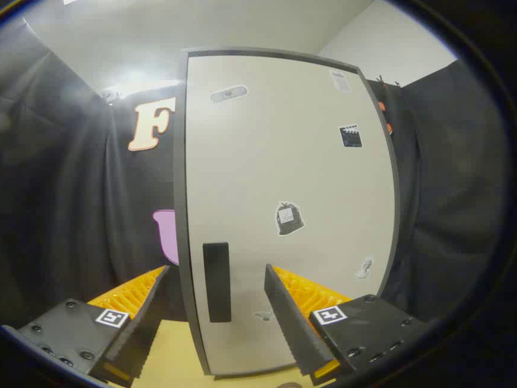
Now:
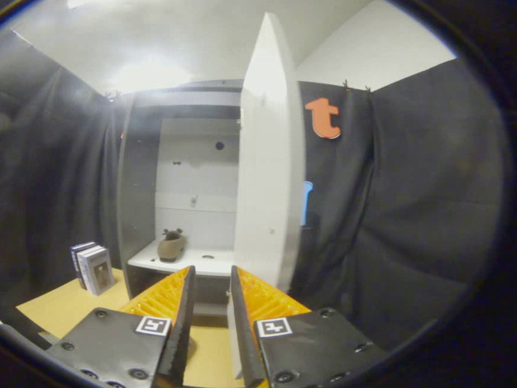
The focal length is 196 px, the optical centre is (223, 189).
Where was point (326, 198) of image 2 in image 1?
hidden
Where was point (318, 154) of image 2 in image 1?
hidden
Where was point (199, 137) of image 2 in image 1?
hidden
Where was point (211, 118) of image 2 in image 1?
hidden
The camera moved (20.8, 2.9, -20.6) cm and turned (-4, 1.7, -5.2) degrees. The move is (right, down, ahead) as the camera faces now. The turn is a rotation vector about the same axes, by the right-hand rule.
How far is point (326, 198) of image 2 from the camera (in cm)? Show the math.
Match in image 1: hidden, so can't triangulate
Estimated depth ≈ 91.1 cm
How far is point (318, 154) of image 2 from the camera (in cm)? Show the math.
Match in image 1: hidden, so can't triangulate
Estimated depth ≈ 90.3 cm
